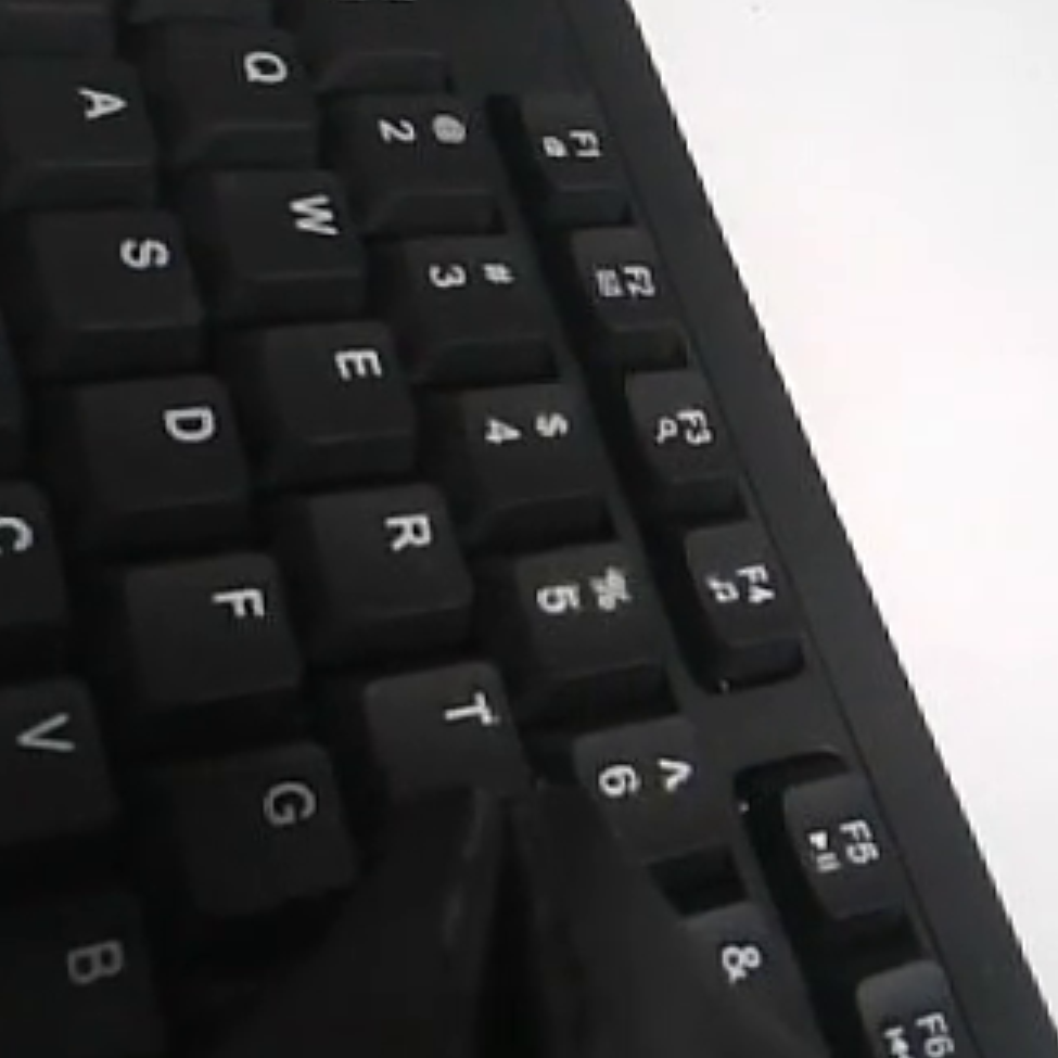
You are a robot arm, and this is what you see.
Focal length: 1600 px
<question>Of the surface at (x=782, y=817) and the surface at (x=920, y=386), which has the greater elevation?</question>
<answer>The surface at (x=782, y=817)</answer>
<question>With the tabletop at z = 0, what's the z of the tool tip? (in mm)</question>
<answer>Around 42 millimeters</answer>
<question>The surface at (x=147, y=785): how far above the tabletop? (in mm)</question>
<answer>Around 22 millimeters</answer>
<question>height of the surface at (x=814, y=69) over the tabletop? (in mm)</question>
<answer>Around 0 millimeters</answer>
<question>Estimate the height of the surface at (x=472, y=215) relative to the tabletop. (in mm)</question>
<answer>Around 22 millimeters</answer>
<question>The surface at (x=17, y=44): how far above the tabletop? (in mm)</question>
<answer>Around 21 millimeters</answer>
